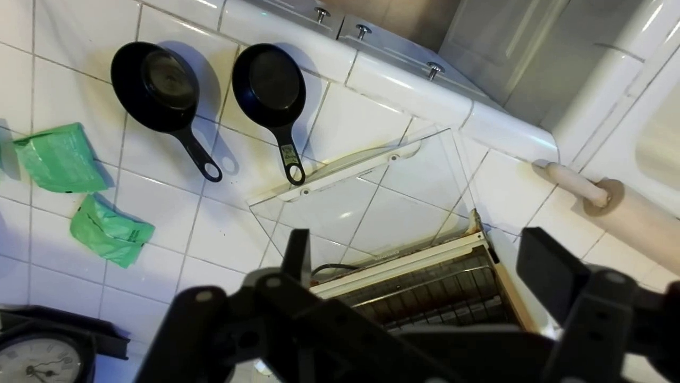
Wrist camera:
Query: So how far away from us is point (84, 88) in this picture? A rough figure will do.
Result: Roughly 47 cm.
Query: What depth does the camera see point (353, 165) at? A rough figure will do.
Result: Roughly 52 cm from the viewpoint.
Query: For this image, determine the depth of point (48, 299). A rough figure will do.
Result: Its depth is about 65 cm.
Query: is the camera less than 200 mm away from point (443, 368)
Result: Yep.
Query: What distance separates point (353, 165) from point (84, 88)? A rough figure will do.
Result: About 34 cm, straight-line.
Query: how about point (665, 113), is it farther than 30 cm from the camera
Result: Yep.
